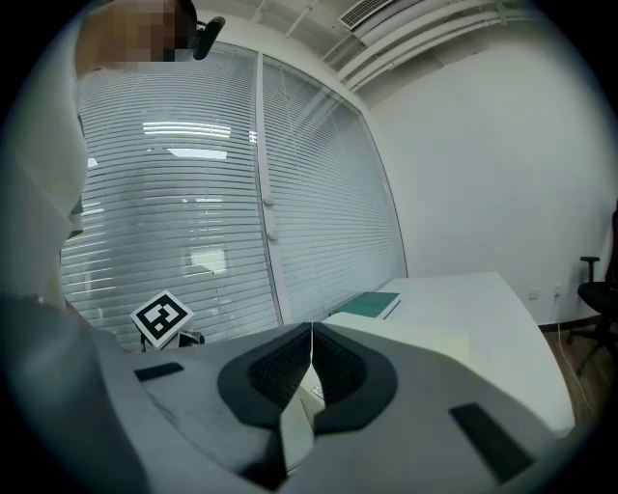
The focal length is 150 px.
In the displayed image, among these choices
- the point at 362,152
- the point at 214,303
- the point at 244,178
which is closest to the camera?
the point at 214,303

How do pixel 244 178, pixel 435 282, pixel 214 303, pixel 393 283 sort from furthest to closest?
pixel 393 283, pixel 435 282, pixel 244 178, pixel 214 303

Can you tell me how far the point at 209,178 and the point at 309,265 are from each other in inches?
16.90

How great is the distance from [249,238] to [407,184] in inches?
50.97

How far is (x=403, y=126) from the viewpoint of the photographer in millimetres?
976

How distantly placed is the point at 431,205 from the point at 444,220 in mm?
158

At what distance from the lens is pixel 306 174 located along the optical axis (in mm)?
582

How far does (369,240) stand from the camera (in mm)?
800

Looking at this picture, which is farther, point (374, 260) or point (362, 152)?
point (362, 152)

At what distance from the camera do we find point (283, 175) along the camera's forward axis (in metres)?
0.51

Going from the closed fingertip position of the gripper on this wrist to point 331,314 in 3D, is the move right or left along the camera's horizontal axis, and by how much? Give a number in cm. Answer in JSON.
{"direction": "right", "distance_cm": 8.3}

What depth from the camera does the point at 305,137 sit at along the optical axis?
614 mm

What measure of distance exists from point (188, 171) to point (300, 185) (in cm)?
38.8

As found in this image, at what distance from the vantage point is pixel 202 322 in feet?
0.96

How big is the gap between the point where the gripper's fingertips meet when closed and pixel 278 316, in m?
0.35

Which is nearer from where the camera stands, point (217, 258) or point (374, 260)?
point (217, 258)

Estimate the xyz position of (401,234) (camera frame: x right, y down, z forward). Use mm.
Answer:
(788, -94, 1139)

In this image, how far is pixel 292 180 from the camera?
1.740 feet

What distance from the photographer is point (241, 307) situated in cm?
36.1

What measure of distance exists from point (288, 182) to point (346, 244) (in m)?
0.37

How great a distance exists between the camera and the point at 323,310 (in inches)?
20.90

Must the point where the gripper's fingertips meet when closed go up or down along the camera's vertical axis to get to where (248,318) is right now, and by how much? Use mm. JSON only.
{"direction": "down", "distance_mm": 152}

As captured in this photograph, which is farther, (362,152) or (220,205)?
(362,152)

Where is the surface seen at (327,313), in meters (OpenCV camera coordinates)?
(0.070, 0.265, 0.541)

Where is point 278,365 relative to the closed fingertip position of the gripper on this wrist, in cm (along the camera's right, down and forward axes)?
(-1.0, 1.0, -4.3)

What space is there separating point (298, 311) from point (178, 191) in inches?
19.96

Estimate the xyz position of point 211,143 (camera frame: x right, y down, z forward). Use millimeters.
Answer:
(-307, -322, 350)
